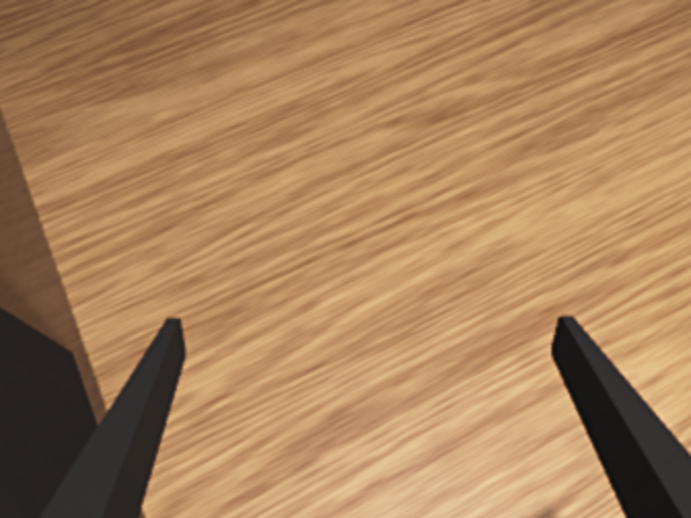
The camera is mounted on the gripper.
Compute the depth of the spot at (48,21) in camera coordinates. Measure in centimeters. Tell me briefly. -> 61.9 centimeters from the camera.
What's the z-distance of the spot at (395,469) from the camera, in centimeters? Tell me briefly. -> Roughly 43.5 centimeters from the viewpoint.
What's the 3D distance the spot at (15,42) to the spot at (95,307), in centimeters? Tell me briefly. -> Just about 31.7 centimeters.
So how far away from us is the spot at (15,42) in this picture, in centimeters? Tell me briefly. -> Around 60.8 centimeters.
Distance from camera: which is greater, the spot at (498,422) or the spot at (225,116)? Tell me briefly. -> Probably the spot at (225,116).
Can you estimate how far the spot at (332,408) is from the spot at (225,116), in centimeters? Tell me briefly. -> Looks like 29.4 centimeters.
